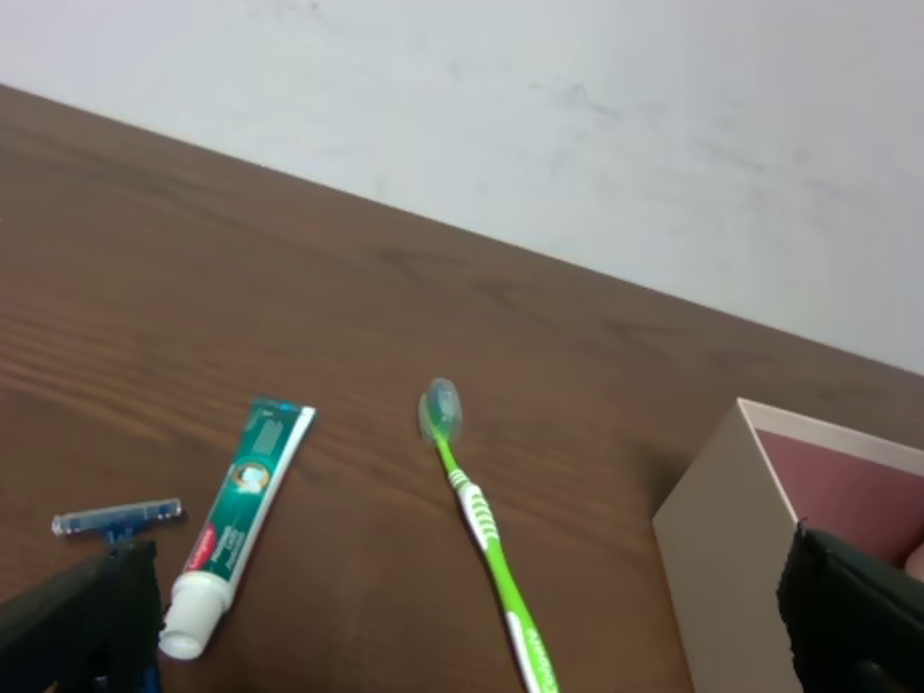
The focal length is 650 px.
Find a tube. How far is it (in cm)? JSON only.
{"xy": [278, 424], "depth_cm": 32.5}
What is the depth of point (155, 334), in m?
0.37
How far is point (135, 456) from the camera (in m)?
0.30
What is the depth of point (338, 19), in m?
0.53
